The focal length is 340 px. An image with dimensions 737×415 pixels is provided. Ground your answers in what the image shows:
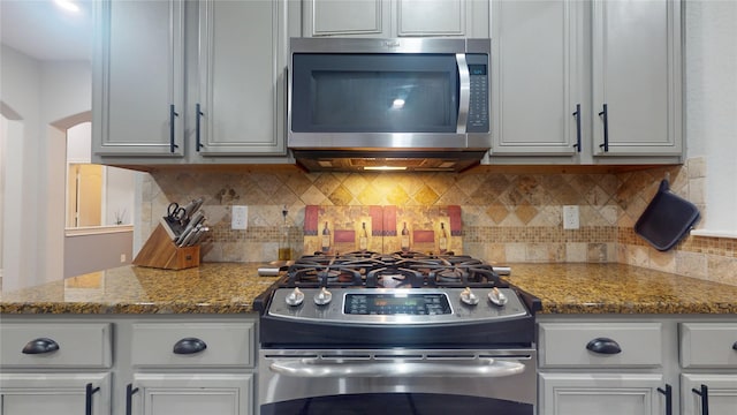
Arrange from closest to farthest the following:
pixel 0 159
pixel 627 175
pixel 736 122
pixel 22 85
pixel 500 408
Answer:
1. pixel 500 408
2. pixel 736 122
3. pixel 627 175
4. pixel 22 85
5. pixel 0 159

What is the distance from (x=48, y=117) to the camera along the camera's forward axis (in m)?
3.57

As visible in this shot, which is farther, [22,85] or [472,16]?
[22,85]

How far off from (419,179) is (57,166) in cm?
400

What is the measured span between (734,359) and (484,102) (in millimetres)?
1169

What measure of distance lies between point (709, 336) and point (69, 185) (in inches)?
314

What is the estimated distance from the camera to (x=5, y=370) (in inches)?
41.3

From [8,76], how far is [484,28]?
425cm

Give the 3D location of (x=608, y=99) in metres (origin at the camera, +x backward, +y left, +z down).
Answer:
(-1.48, -1.03, -0.46)

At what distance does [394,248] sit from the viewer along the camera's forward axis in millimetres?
1789

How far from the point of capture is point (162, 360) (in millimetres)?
1063

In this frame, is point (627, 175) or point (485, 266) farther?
point (627, 175)

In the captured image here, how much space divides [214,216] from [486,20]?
163 centimetres

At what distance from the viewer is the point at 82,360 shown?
1.06 meters

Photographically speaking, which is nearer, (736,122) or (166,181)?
(736,122)

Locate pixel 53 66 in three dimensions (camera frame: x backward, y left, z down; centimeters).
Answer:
(-358, 328, -147)

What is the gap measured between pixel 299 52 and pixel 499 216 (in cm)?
127

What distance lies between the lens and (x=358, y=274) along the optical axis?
1.22 metres

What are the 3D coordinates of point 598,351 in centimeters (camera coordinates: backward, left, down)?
(-105, -70, 44)

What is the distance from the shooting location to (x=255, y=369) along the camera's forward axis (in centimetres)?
107

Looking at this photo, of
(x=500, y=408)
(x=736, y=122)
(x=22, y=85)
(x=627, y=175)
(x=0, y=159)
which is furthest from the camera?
(x=0, y=159)

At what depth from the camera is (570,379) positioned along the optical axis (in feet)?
3.50

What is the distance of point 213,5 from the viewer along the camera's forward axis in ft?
4.90
